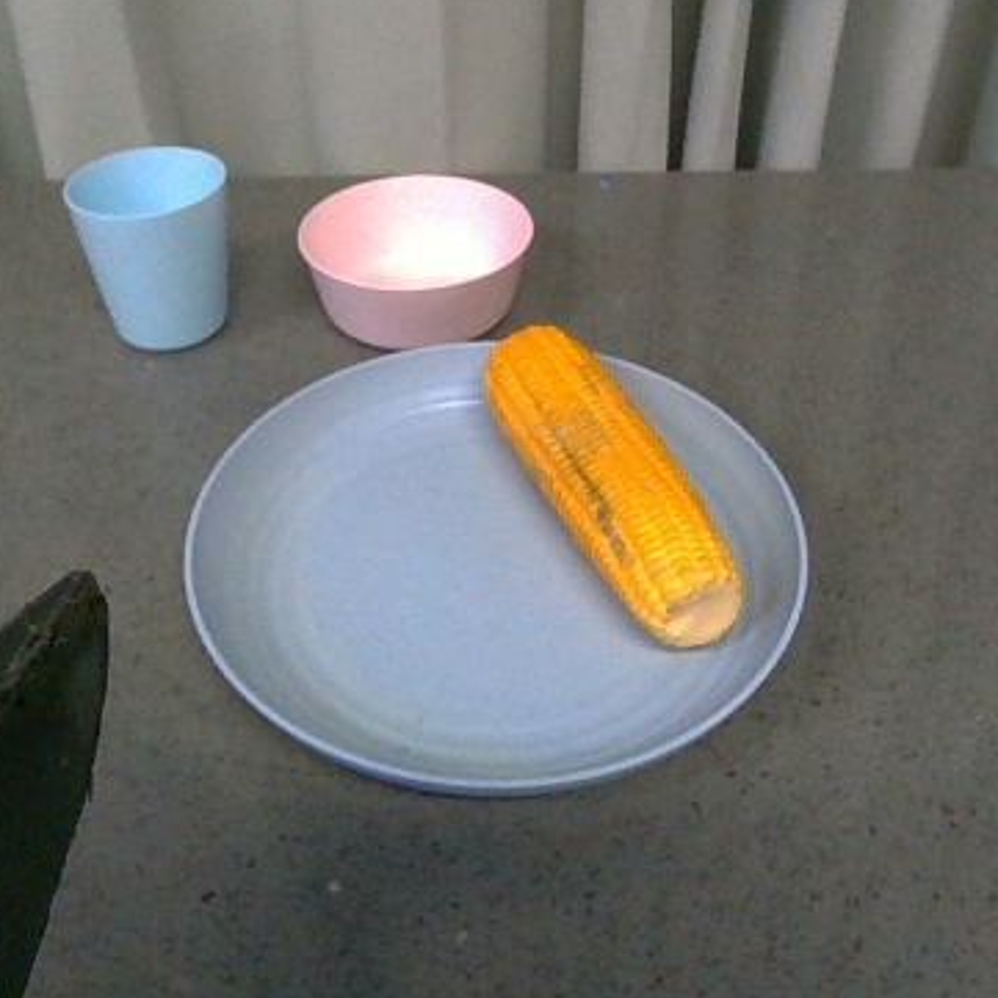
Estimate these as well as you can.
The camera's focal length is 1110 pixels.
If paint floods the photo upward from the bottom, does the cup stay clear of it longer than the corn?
yes

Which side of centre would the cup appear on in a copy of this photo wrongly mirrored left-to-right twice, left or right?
left

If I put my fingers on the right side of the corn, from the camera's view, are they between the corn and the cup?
no

